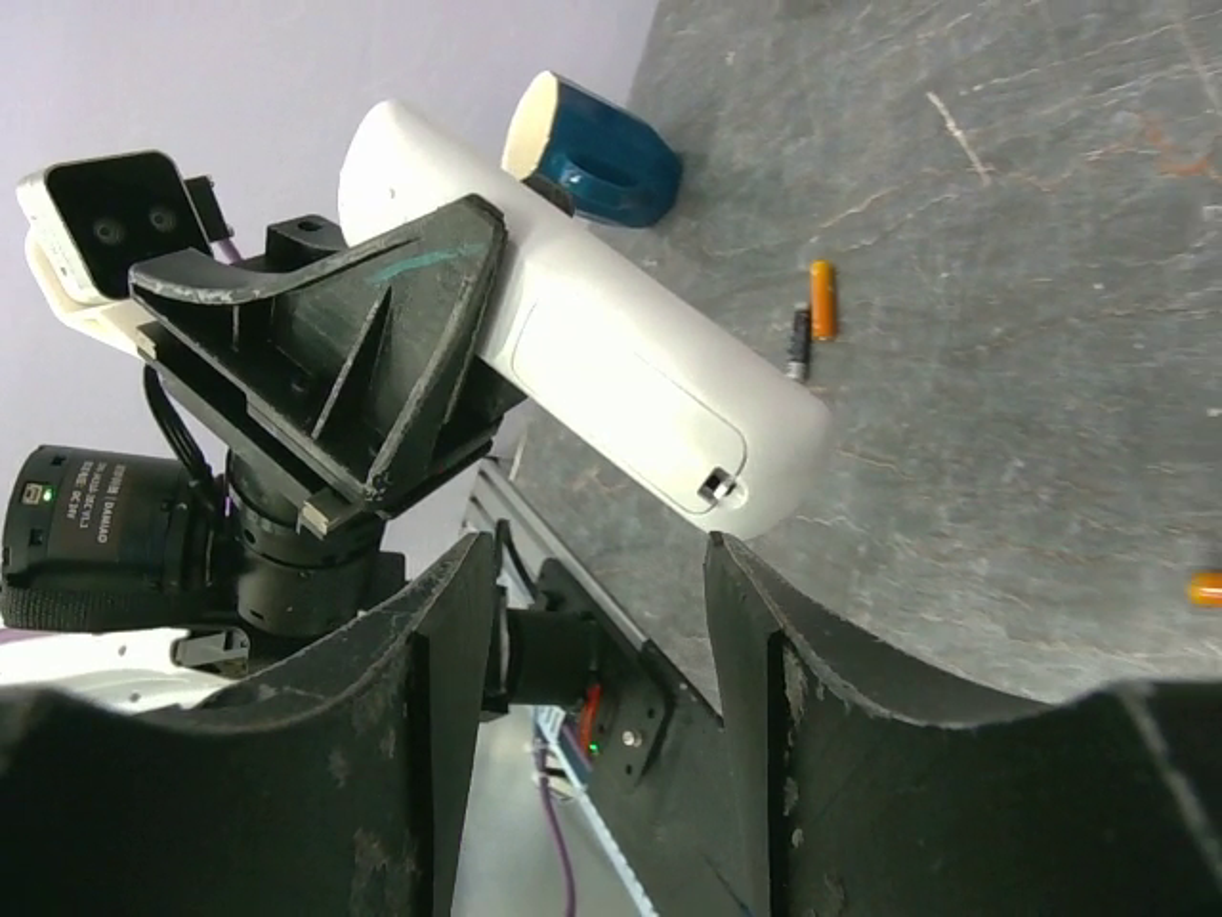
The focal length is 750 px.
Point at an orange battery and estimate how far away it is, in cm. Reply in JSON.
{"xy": [821, 268], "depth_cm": 38.9}
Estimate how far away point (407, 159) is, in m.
0.178
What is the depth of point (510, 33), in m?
0.642
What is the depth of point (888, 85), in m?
0.381
